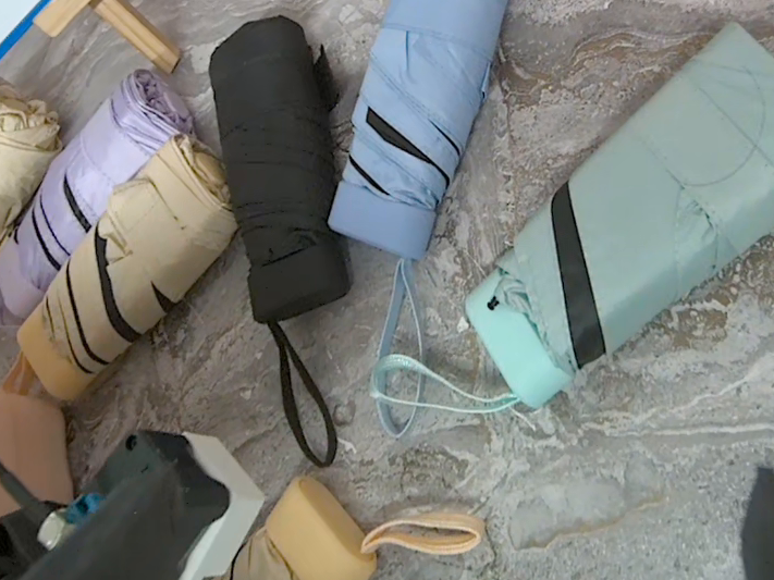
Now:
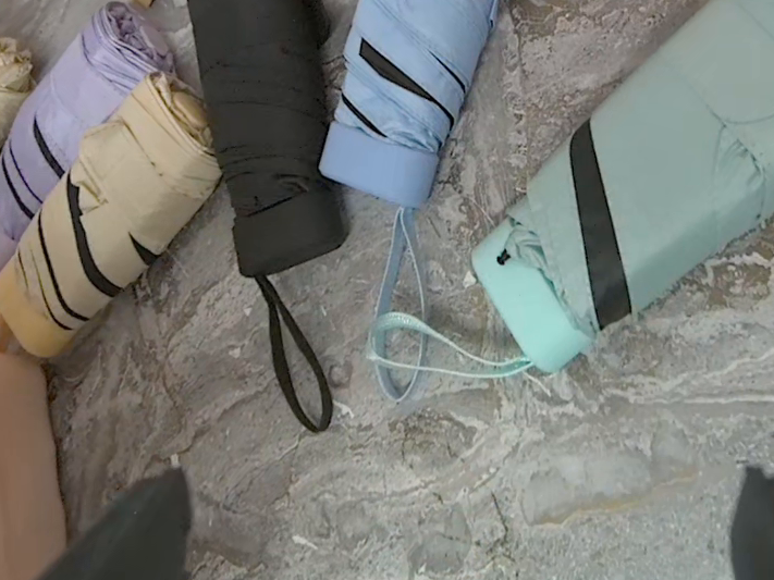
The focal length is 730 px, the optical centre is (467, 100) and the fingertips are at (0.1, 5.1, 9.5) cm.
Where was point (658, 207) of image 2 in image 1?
[627, 258]
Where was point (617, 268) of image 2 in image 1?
[592, 312]
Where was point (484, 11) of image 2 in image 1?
[477, 83]
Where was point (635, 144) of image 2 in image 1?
[607, 202]
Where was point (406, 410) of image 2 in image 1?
[405, 445]
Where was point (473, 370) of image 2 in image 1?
[465, 406]
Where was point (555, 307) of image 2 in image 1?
[539, 348]
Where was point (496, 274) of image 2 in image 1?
[487, 319]
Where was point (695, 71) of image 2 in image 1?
[658, 140]
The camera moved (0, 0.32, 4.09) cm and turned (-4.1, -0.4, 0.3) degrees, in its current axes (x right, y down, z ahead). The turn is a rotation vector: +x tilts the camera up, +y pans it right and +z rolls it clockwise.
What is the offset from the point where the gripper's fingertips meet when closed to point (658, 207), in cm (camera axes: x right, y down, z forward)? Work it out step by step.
Same point in image 1: (627, 258)
Lens distortion: small
Corrected for the turn = (627, 258) rotated by (4.1, 0.4, -0.3) degrees = (631, 203)
Parallax in x = 631 − 658 = -27 px
Pixels from centre = 631 − 467 = 164 px
Depth = (focal length × move right − pixels from centre × move ahead) ÷ parallax = (730 × 0 − 164 × 4.09) ÷ (-27) = (0 − 670.76) ÷ (-27) = -670.76 ÷ (-27) = 24.8 cm
Right of the camera ≈ 6.6 cm
Down from the camera ≈ 3.4 cm
From the fingertips = (right, down, depth) − fingertips = (6.6, 3.4, 24.8) − (0.1, 5.1, 9.5) = (6.5, -1.7, 15.3) cm
Is that point where the fingertips would close? no
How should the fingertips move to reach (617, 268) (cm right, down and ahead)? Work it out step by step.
Same point in image 1: (592, 312)
Lens distortion: small
Corrected for the turn = (592, 312) rotated by (4.1, 0.4, -0.3) degrees = (596, 256)
Parallax in x = 596 − 617 = -21 px
Pixels from centre = 596 − 467 = 129 px
Depth = (focal length × move right − pixels from centre × move ahead) ÷ parallax = (730 × 0 − 129 × 4.09) ÷ (-21) = (0 − 527.61) ÷ (-21) = -527.61 ÷ (-21) = 25.1 cm
Right of the camera ≈ 5.2 cm
Down from the camera ≈ 5.4 cm
From the fingertips = (right, down, depth) − fingertips = (5.2, 5.4, 25.1) − (0.1, 5.1, 9.5) = (5.1, 0.3, 15.6) cm
Is that point where the fingertips would close? no
